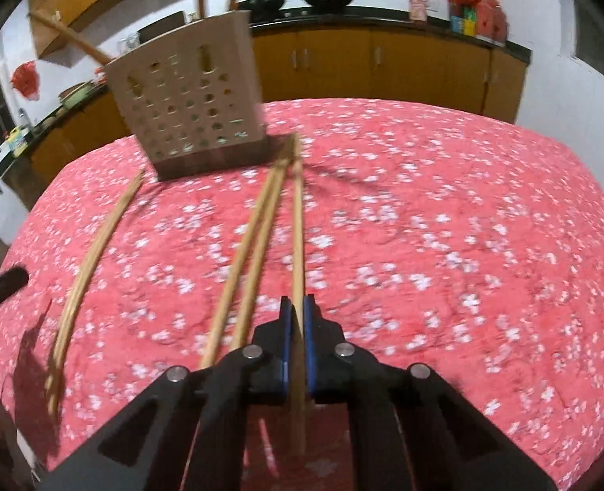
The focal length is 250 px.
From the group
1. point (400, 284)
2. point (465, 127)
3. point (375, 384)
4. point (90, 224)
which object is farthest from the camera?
point (465, 127)

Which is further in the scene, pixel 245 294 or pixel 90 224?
pixel 90 224

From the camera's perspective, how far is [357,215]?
0.549ft

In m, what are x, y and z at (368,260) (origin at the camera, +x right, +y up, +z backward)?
(0.040, -0.009, -0.144)

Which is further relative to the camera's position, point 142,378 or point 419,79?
point 419,79

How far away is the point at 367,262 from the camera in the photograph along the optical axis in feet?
0.47

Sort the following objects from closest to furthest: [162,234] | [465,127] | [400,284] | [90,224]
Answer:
[400,284] < [162,234] < [90,224] < [465,127]

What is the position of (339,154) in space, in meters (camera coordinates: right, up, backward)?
(0.035, 0.085, -0.217)

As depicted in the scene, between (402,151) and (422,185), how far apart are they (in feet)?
0.18

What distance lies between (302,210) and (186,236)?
0.09 metres

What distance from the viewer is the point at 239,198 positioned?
190mm

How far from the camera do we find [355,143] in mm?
227

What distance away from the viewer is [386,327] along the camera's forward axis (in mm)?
118

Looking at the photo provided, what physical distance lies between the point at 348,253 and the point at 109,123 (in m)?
1.83

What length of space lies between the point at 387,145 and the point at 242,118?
0.470 ft

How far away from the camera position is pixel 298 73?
3.449ft

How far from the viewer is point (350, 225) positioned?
0.16 m

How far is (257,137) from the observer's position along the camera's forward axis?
0.20 meters

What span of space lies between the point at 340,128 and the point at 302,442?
27.8 cm

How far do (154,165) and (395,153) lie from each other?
24.4 centimetres

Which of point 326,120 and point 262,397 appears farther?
point 326,120

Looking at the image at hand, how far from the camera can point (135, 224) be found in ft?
0.61

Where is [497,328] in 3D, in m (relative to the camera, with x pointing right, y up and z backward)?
(0.116, -0.049, -0.105)
